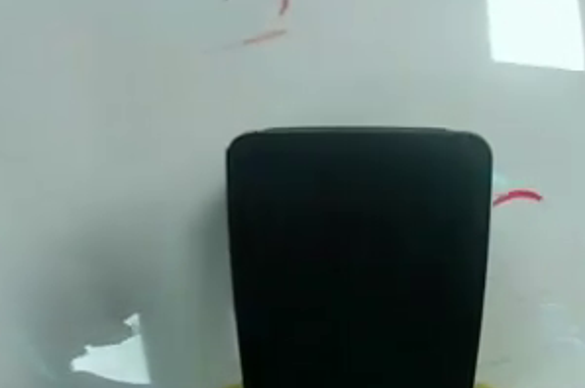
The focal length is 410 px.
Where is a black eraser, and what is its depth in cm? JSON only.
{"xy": [360, 334], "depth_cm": 7.9}
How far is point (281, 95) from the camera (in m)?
0.103
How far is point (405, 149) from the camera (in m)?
0.073
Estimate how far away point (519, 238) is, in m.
0.109
